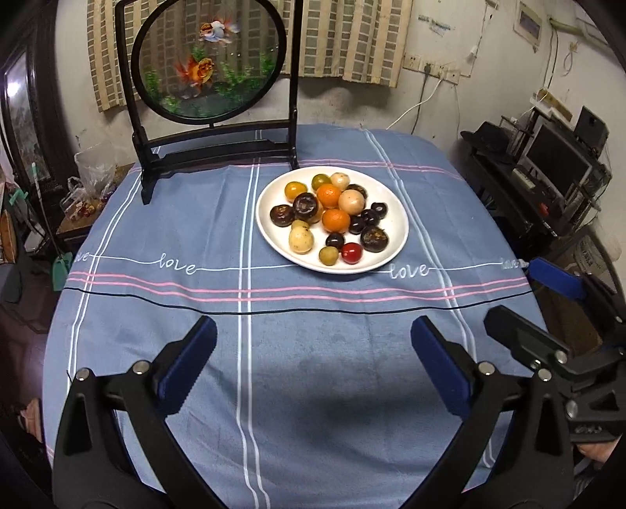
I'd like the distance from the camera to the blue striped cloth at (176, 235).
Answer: 37.2 cm
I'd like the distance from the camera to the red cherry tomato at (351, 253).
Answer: 34.1 cm
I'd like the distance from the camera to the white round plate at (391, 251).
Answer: 35.6 cm
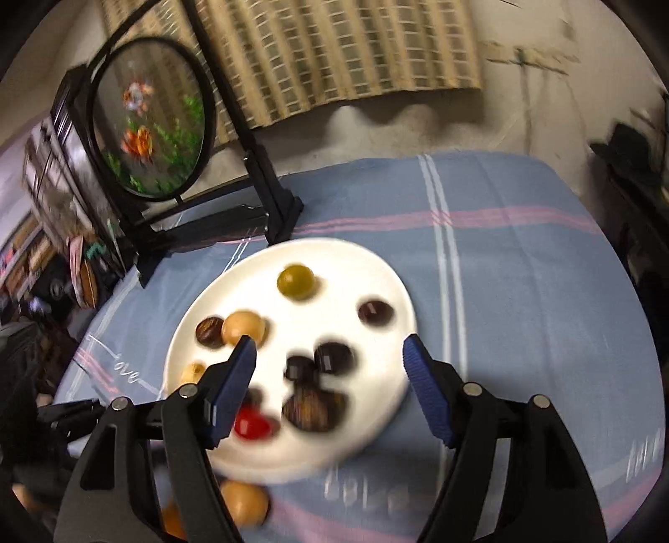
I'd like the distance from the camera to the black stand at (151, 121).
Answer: 26.5 cm
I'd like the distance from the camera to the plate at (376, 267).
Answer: 24.2 cm
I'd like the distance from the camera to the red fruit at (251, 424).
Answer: 16.2 cm
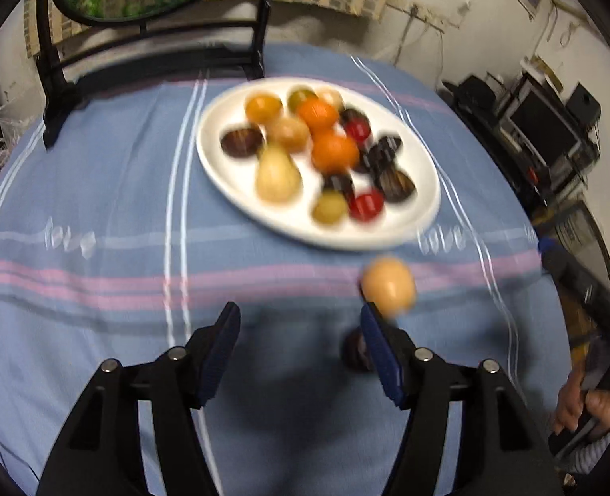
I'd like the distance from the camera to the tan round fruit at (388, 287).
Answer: 16.9 cm
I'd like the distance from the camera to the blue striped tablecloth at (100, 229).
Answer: 15.8 cm
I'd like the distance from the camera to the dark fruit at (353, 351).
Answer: 15.5 cm
